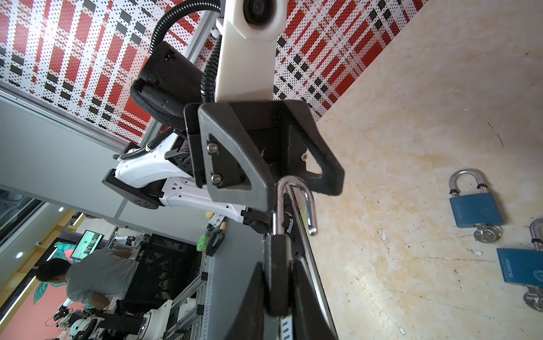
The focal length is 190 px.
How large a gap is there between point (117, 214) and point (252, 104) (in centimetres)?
99.8

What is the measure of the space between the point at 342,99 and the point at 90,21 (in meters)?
0.70

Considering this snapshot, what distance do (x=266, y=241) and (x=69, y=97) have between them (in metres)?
0.79

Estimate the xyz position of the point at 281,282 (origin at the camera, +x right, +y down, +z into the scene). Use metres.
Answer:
(0.003, 0.044, 0.076)

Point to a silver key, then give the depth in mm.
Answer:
(486, 233), 243 mm

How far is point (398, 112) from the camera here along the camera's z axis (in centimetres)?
42.7

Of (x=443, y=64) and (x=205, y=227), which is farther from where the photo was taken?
(x=205, y=227)

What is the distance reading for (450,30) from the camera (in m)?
0.42

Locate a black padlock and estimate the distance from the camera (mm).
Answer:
(276,279), 77 mm

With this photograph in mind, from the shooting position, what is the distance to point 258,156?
0.10m

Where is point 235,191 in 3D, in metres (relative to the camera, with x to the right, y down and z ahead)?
(-0.024, 0.015, 0.118)

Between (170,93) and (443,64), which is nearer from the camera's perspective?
(170,93)

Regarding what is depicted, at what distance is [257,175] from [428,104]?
0.45m

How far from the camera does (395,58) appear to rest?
50.7cm

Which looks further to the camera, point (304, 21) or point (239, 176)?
point (304, 21)

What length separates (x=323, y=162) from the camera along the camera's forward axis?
109 millimetres

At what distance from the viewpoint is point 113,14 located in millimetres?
473

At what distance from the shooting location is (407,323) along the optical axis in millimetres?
269

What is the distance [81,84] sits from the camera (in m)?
0.54
